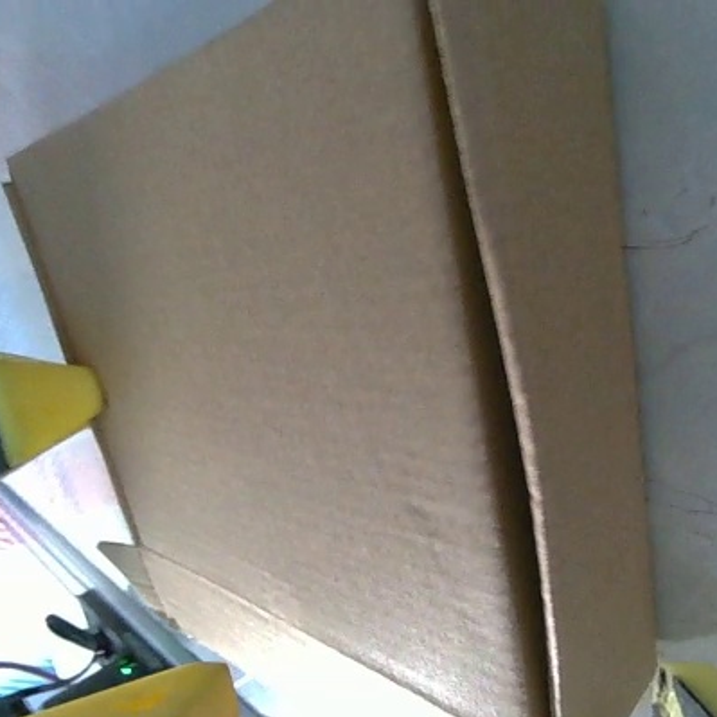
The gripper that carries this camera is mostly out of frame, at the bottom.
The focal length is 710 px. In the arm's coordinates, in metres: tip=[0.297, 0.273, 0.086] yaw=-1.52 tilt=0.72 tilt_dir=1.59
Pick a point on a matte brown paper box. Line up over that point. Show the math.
Matte brown paper box: pixel (326, 250)
Going straight down, the gripper lands at: (685, 485)
Error right in the picture ≈ -0.058 m
Error up in the picture ≈ 0.047 m
Picture right, in the arm's axes = (cos(yaw), sin(yaw)) = (cos(-1.52), sin(-1.52)) = (0.051, -0.999)
Picture up, in the arm's axes = (-sin(yaw), cos(yaw)) = (0.999, 0.051)
Move = error right × picture right + error up × picture up = -0.058 × (0.051, -0.999) + 0.047 × (0.999, 0.051) = (0.044, 0.060) m
Goal = tip + move = (0.297, 0.273) + (0.044, 0.060) = (0.341, 0.333) m
Length of the move = √(0.044² + 0.060²) = 0.074 m
Lined up already (within 0.02 m)? 0.074 ≥ 0.02, so no
